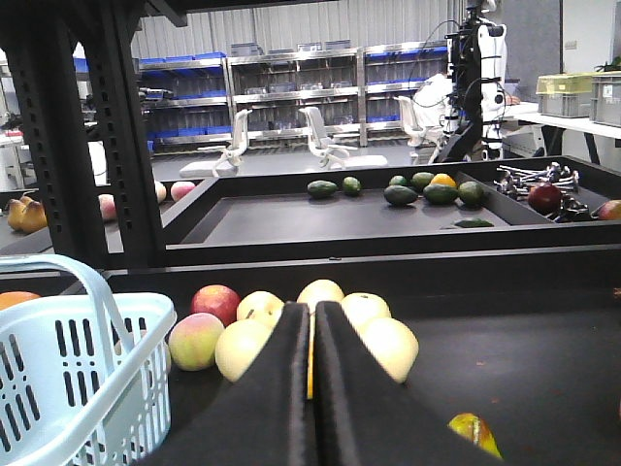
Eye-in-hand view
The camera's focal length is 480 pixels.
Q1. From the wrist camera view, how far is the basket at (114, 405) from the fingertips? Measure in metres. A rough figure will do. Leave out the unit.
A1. 0.35

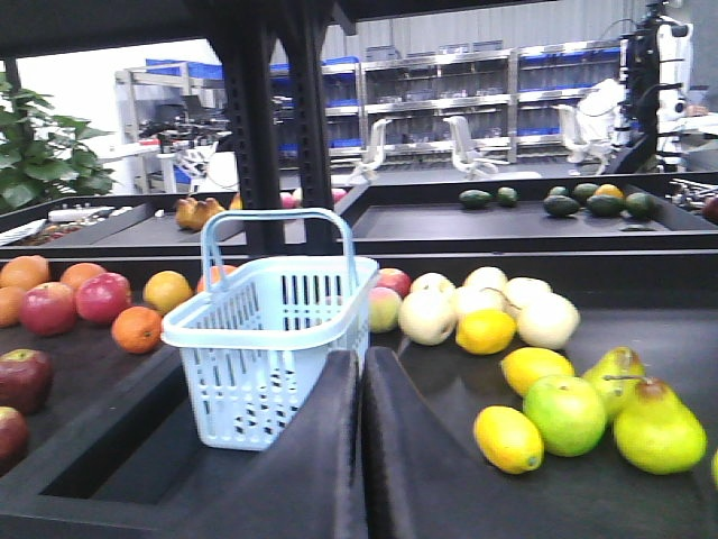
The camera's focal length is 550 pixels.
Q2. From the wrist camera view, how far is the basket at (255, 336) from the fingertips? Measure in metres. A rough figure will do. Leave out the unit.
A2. 0.43

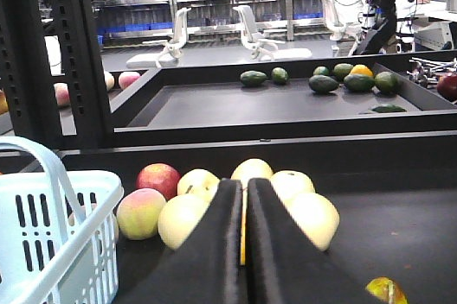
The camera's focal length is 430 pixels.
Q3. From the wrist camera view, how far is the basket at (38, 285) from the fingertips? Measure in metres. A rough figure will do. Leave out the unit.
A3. 0.29

